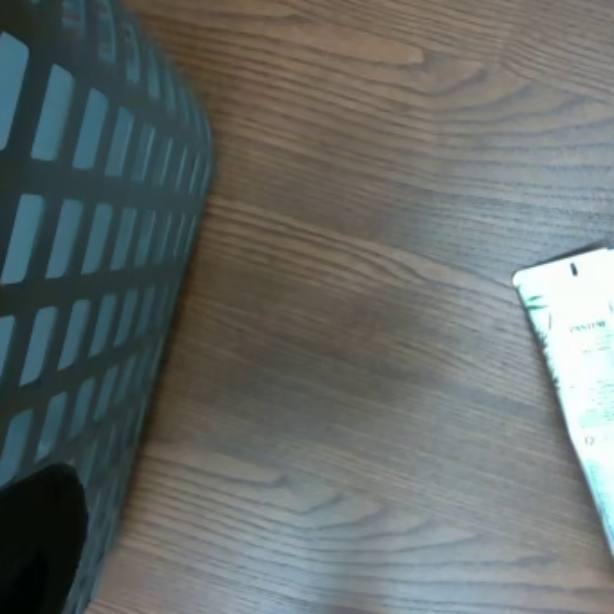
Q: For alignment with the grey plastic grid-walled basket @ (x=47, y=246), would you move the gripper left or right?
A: Left
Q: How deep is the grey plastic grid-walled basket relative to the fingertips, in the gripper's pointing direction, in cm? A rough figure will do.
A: ~10 cm
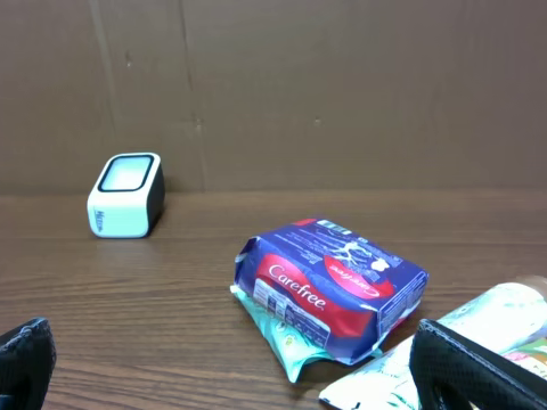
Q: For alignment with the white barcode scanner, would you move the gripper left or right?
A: Left
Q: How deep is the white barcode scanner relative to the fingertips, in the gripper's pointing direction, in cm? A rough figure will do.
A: ~39 cm
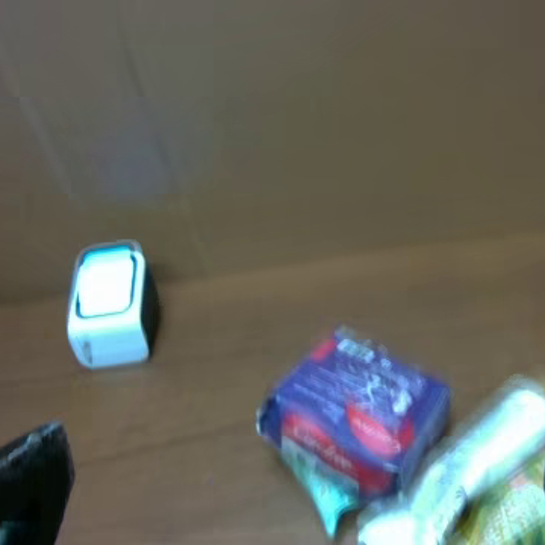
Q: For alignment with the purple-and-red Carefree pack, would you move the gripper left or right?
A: Right
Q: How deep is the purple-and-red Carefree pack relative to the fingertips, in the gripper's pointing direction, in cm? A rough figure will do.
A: ~24 cm
